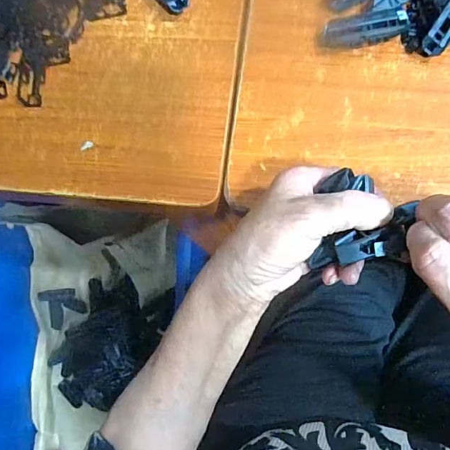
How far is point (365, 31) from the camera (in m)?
0.349
